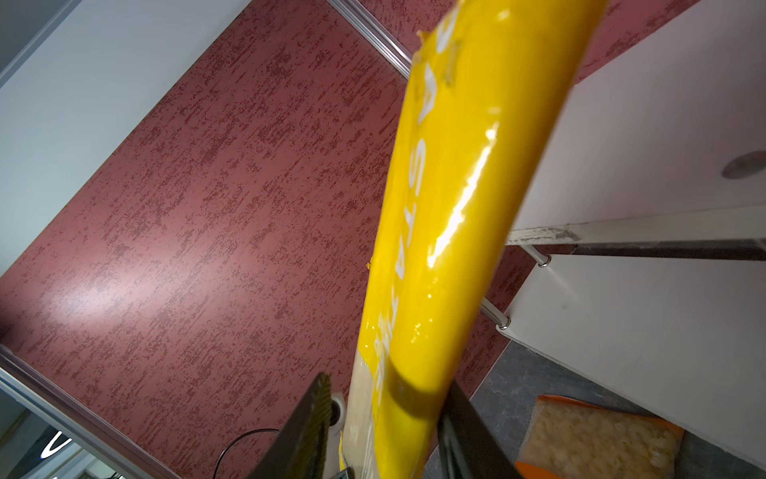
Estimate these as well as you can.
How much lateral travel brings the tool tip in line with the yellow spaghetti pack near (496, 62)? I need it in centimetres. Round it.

right by 2

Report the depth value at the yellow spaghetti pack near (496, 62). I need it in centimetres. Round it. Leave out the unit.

5

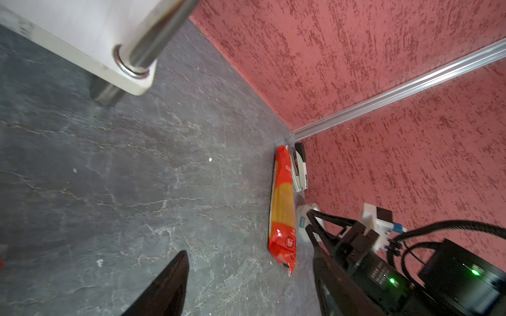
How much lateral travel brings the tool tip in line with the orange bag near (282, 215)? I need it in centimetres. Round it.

right by 8

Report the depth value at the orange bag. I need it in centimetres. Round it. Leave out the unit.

41

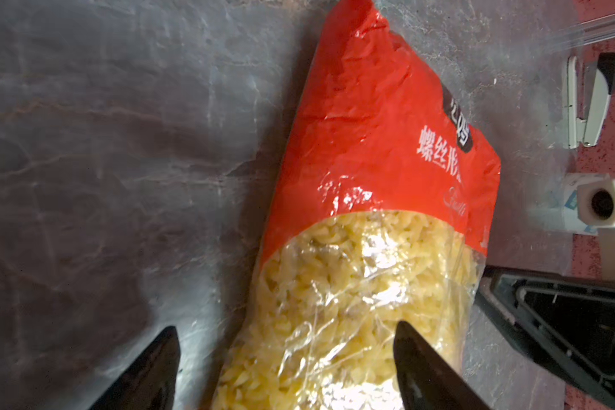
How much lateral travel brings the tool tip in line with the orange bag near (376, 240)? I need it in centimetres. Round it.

right by 4

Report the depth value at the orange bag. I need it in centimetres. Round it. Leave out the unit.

12

